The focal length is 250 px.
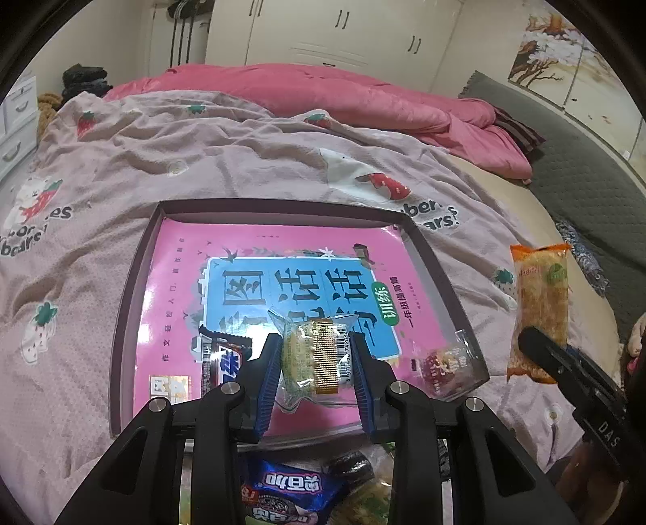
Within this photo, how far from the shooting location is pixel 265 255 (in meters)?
0.244

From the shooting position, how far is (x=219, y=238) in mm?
242

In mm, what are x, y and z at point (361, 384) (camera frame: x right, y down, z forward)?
(16, 39, 84)

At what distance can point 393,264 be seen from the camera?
278 millimetres

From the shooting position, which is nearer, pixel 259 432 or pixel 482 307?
pixel 259 432

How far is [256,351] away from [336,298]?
0.090 meters

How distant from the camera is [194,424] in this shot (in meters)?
0.062

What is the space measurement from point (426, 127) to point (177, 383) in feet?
3.182

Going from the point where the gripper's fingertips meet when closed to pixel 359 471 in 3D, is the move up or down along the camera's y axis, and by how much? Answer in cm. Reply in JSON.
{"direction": "down", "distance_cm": 9.6}

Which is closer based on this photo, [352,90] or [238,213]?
[238,213]

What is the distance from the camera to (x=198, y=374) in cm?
15.9

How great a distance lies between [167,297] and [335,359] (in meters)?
0.161

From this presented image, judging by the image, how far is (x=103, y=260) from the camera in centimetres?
17.9

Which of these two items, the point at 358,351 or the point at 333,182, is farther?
the point at 333,182

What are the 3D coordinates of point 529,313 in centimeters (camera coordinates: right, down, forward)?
(13.9, 2.5, 11.9)

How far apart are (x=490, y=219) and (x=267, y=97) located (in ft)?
1.863

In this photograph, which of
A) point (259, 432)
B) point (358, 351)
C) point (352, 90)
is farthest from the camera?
point (352, 90)

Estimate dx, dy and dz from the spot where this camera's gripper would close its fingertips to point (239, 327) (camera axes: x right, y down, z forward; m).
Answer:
(-0.063, 0.006, 0.061)

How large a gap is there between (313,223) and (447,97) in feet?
5.023

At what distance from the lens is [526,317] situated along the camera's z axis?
11.9 centimetres

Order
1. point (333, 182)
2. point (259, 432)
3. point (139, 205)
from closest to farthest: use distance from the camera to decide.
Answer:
1. point (259, 432)
2. point (139, 205)
3. point (333, 182)

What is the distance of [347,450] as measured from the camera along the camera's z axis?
0.148 meters

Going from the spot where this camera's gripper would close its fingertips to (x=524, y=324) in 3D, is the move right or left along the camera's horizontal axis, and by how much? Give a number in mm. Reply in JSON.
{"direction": "right", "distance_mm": 135}

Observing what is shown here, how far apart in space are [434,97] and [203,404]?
1594 millimetres

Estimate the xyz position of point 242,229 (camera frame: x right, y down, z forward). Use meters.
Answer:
(-0.081, -0.051, 0.258)

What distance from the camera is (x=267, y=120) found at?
0.443m

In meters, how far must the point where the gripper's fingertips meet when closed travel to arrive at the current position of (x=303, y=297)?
0.096
